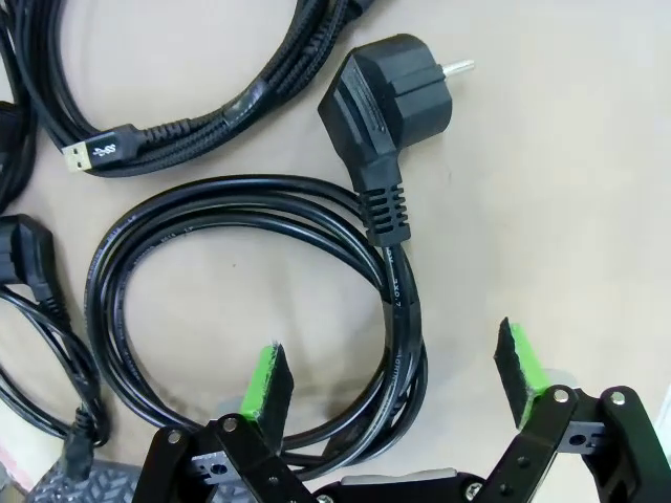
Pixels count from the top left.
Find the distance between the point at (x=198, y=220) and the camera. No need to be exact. about 15 centimeters
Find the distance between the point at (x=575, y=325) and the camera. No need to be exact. about 16 centimeters
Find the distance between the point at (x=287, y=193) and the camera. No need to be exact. about 15 centimeters
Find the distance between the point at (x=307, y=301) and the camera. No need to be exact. about 17 centimeters
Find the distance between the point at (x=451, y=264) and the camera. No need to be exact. about 16 centimeters
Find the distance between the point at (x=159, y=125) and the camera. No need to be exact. about 14 centimeters
